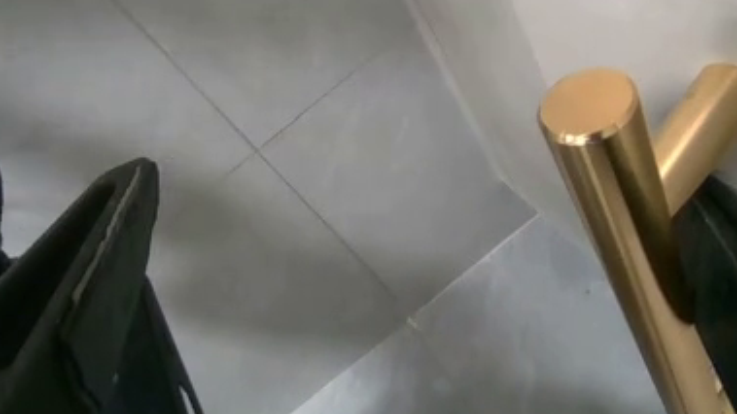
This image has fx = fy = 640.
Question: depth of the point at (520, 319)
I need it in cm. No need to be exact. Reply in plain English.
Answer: Somewhere near 86 centimetres.

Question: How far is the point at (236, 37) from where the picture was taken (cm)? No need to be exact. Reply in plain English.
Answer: Somewhere near 56 centimetres.

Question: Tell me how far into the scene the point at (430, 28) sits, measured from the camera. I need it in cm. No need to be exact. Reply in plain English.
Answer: The camera is 62 centimetres from the point at (430, 28).

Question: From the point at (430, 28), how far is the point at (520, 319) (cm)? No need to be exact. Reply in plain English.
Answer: Around 43 centimetres, point to point.

